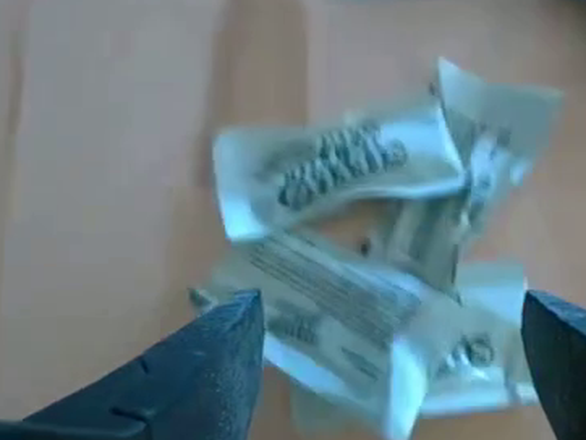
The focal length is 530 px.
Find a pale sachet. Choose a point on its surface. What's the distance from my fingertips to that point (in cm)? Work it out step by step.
Where the fingertips would meet: at (398, 310), depth ~ 10.9 cm
Pale sachet: at (293, 170), depth ~ 12.9 cm
Forward = object depth - fingertip depth = 12.9 - 10.9 = 2.0 cm
Right of the fingertips ~ -2.4 cm
Down from the fingertips ~ -3.1 cm
Distance = sqrt(forward**2 + right**2 + down**2) = sqrt(2.0**2 + (-2.4)**2 + (-3.1)**2) = 4.4 cm
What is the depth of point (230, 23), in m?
0.148
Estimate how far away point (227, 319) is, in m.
0.090
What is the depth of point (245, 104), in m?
0.141
